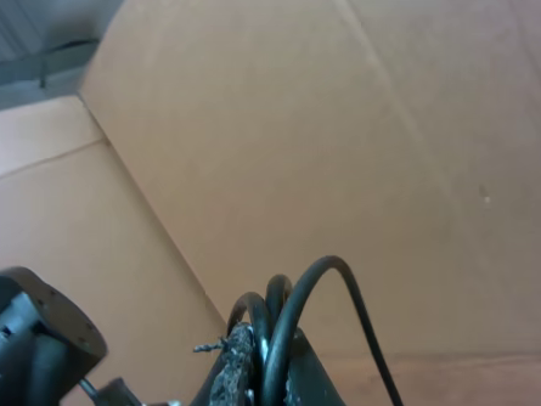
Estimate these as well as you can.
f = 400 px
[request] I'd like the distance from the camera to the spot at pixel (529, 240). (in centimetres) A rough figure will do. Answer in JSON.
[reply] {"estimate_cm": 44}
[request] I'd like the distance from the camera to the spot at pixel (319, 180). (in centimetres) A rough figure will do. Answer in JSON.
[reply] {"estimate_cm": 59}
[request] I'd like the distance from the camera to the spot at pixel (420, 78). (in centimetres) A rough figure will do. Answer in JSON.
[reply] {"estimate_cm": 43}
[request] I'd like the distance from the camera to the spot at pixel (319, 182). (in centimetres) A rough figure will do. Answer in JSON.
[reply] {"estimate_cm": 59}
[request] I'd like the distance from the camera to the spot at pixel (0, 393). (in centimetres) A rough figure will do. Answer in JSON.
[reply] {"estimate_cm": 17}
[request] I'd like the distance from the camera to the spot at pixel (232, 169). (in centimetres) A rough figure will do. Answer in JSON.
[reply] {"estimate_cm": 71}
